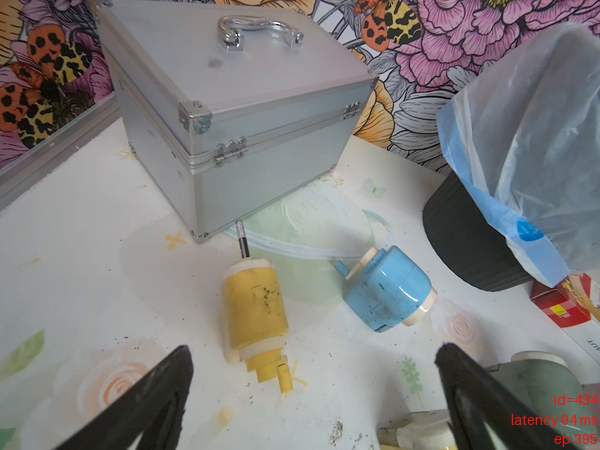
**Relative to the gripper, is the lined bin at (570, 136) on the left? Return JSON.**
{"result": false}

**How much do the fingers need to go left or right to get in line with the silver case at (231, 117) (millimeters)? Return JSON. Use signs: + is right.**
{"right_mm": -67}

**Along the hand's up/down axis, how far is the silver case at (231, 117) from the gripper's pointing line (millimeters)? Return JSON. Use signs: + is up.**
{"up_mm": 65}

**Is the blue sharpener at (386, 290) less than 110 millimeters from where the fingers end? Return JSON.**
{"result": false}

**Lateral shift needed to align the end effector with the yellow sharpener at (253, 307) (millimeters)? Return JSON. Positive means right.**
{"right_mm": -49}

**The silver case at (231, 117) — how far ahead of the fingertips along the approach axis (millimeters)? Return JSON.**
{"result_mm": 145}

